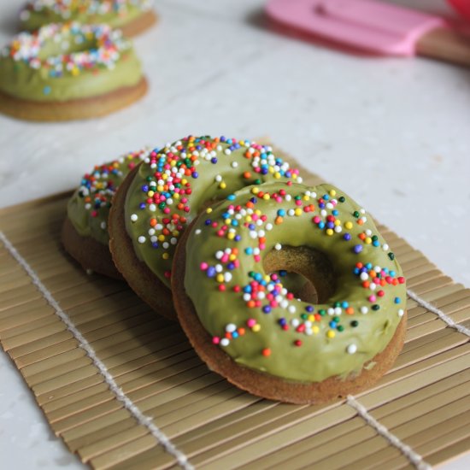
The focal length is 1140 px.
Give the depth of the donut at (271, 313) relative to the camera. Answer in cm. 35.5cm.
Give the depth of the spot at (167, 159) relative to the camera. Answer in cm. 40.9cm.
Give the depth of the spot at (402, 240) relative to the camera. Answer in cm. 45.1cm.
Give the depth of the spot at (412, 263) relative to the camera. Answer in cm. 43.6cm.
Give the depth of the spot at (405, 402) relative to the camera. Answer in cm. 36.9cm.
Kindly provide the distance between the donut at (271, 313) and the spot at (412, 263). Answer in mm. 99mm.
